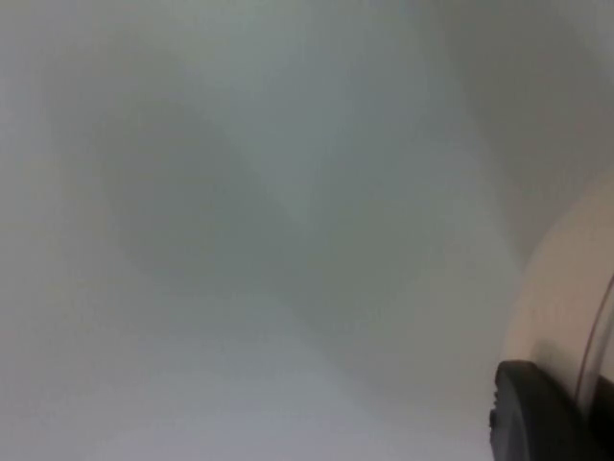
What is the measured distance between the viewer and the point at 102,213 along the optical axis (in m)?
0.233

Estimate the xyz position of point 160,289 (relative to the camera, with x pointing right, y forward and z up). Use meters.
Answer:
(-0.060, 0.235, -0.019)

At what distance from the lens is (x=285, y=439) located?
0.238m

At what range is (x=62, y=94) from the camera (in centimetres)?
23.1

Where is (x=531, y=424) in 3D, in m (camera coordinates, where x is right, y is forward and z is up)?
(0.034, 0.092, -0.029)

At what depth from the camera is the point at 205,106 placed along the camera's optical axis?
0.755ft

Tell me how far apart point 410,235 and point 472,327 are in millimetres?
44

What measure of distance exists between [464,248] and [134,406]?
0.146m

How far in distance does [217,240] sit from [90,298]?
5.6cm

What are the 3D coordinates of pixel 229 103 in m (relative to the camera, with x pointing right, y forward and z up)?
(-0.032, 0.230, 0.054)

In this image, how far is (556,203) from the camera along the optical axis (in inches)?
9.07

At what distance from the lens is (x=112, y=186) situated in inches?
9.16

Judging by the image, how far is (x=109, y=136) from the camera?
23.1 cm

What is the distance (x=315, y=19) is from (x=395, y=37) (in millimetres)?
32

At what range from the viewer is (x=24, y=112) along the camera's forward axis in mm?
231

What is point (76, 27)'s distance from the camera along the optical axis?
229mm

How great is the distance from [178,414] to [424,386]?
9.9 cm

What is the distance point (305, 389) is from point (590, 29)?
6.98 inches
